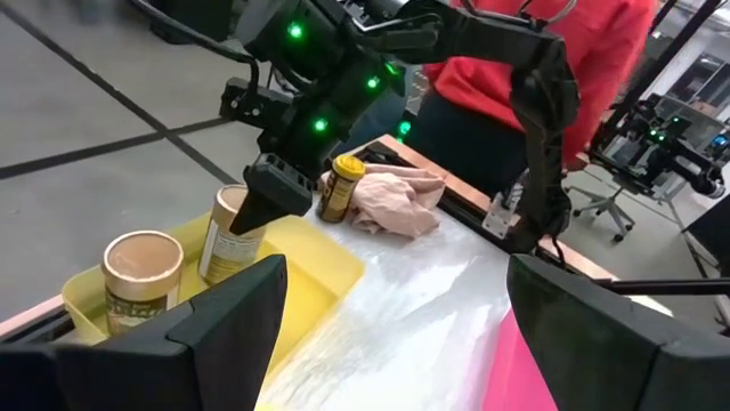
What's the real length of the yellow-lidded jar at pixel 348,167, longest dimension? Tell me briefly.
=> Maybe 11.3 cm.
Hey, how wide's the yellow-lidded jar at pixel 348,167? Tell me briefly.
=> Maybe 4.6 cm.
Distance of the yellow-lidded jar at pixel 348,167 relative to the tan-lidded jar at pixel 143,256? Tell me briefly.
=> Roughly 30.9 cm in a straight line.
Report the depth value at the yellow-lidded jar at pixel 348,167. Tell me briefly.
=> Around 55.3 cm.
